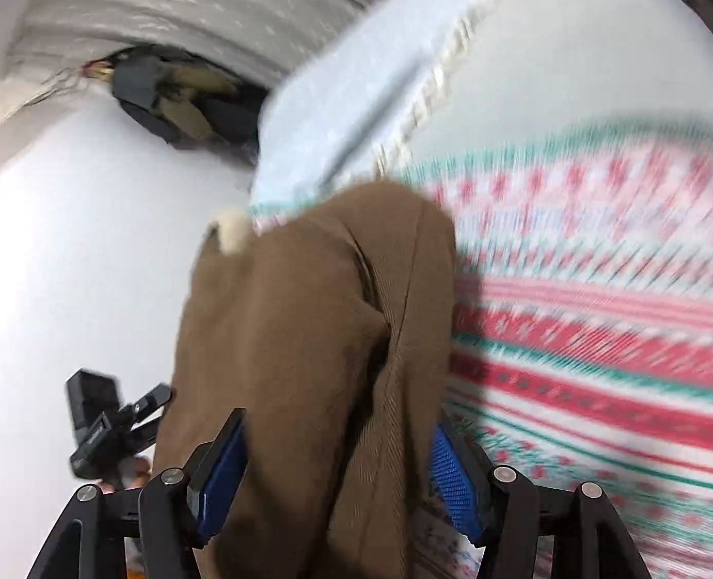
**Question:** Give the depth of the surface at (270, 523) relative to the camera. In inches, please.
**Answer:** Around 3.5 in.

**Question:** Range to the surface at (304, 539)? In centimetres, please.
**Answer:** Somewhere near 8.7 cm.

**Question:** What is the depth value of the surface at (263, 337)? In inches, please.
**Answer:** Approximately 4.8 in.

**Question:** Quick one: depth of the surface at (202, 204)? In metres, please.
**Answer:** About 1.494 m from the camera.

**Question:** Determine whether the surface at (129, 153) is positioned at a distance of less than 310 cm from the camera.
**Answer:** yep

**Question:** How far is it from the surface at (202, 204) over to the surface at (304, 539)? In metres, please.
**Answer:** Around 1.699 m, point to point.

